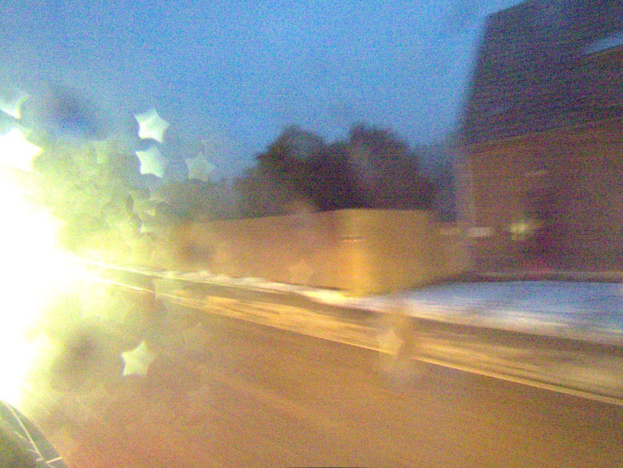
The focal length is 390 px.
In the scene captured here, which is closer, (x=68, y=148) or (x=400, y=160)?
(x=400, y=160)

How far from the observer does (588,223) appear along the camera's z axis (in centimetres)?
990

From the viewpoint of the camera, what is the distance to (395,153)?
803 inches

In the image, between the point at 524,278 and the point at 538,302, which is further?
the point at 524,278

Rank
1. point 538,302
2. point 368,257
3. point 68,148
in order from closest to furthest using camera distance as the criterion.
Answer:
point 538,302 < point 368,257 < point 68,148

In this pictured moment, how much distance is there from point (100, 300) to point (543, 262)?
39.8 feet

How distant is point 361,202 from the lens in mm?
19637

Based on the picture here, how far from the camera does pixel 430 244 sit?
10637 millimetres

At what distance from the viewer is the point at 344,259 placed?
853 centimetres

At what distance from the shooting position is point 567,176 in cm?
1019

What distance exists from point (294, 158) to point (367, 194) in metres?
4.85

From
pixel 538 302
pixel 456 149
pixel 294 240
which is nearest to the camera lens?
pixel 538 302

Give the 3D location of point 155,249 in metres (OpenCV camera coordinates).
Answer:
(-6.51, 0.62, 16.59)

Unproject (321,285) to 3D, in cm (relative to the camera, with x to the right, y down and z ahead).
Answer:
(23, 117, 911)

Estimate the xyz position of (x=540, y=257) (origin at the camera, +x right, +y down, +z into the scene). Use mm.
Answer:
(6530, 641, 10767)

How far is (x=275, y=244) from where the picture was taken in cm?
1039

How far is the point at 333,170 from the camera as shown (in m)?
17.1

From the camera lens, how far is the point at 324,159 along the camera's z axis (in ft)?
56.8

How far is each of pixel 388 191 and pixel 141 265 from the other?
12072 millimetres

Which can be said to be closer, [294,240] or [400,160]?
[294,240]

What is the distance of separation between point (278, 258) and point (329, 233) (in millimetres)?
1993

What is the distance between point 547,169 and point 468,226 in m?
2.64

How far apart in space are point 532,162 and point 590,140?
56.9 inches
